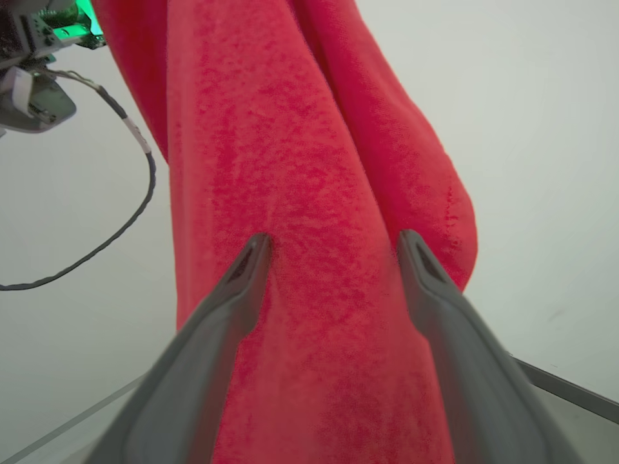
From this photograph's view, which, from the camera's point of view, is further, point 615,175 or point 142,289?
point 142,289

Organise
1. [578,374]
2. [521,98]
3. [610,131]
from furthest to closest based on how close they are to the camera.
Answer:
1. [578,374]
2. [521,98]
3. [610,131]

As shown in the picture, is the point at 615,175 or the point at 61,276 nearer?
the point at 615,175

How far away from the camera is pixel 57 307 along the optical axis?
0.578 meters

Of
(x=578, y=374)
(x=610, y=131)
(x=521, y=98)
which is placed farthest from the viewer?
(x=578, y=374)

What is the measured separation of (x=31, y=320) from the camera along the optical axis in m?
0.566

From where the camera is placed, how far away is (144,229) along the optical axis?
62.4 centimetres

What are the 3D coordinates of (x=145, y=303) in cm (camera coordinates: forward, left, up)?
(64.6, 33.0, -14.4)

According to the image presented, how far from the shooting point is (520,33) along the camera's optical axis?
426 mm

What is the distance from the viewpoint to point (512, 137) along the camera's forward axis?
480 mm

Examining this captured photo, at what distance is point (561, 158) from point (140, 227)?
28.35 inches

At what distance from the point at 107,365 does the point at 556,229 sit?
2.789ft

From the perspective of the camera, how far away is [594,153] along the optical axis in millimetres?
410

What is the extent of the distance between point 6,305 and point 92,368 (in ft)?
0.628

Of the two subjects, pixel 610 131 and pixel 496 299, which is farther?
pixel 496 299

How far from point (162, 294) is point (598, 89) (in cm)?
78.9

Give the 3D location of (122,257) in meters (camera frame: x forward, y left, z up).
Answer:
(0.611, 0.356, -0.048)

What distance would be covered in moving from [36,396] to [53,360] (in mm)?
79

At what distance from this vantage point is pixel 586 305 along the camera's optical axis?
48.0 centimetres

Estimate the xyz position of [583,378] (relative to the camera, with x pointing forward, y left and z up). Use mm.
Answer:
(520, -471, -253)

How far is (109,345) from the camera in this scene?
0.631 meters

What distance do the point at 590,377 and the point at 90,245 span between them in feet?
2.962

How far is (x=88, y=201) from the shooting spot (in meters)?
0.568
